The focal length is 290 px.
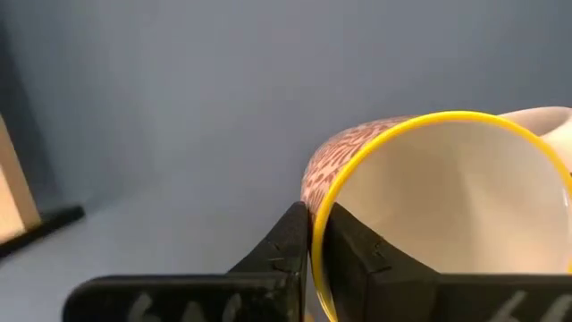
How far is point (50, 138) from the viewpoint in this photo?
0.663 feet

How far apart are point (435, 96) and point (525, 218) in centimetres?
12.7

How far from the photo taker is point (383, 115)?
0.210 m

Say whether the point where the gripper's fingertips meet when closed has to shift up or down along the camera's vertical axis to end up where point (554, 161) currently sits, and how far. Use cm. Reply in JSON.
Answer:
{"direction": "up", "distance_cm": 2.0}

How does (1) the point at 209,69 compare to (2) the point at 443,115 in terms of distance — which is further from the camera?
(1) the point at 209,69

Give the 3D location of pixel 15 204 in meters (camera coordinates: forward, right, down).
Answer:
(0.166, -0.158, 0.024)

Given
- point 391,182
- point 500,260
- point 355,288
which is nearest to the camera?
point 355,288

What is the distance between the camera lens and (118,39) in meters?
0.195

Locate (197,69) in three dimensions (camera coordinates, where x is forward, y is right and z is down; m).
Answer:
(0.200, -0.063, -0.065)

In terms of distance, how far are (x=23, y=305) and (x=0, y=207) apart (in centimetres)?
10.4

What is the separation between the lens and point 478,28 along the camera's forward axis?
0.670 feet

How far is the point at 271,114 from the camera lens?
206 mm

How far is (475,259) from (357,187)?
0.198 ft

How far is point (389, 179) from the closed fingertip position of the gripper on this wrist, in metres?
0.060

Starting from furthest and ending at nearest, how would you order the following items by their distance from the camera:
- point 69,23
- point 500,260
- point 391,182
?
1. point 69,23
2. point 391,182
3. point 500,260

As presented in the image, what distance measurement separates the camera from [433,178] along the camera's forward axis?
13.5cm

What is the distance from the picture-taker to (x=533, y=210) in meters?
0.102

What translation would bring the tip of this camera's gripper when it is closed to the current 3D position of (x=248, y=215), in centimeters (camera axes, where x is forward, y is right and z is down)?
(10.6, -4.0, 1.9)

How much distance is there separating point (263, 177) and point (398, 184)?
0.098 metres

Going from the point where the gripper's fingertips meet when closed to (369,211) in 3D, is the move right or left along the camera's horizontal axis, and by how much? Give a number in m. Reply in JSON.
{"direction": "right", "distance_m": 0.033}

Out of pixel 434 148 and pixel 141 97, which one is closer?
pixel 434 148

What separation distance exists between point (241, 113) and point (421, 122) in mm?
143

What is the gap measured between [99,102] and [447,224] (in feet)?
0.746

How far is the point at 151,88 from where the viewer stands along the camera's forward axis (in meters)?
0.200

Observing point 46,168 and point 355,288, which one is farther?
point 46,168

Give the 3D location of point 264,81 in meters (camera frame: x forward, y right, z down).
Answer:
(0.203, -0.016, -0.057)

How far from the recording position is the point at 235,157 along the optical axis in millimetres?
210
